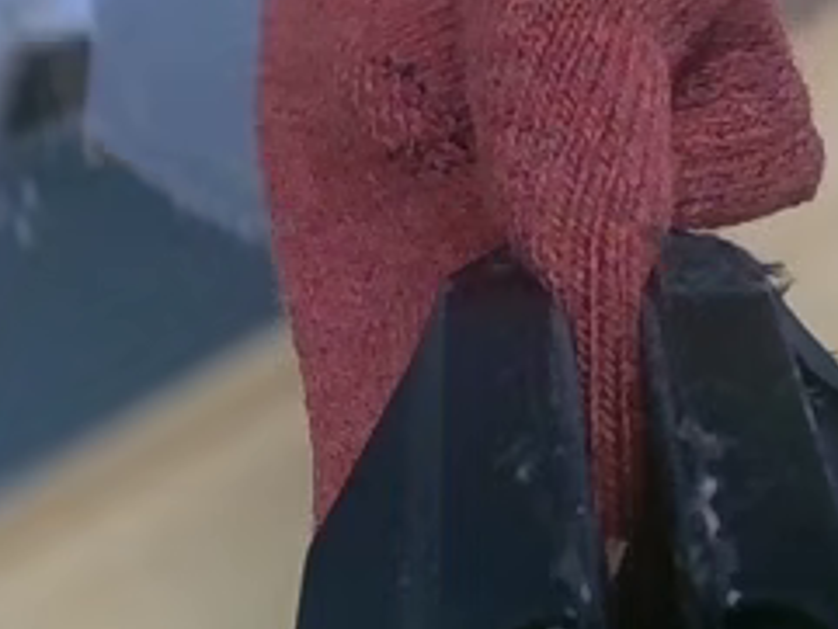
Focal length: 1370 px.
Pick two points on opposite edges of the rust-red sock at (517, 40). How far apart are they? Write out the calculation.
Real size ≈ 4.7 cm
Edge pixels: (264, 77), (776, 4)
Size in the image = √((776 - 264)² + (77 - 4)²) = 517 px
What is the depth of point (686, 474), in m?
0.070
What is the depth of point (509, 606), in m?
0.063
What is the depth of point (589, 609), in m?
0.064
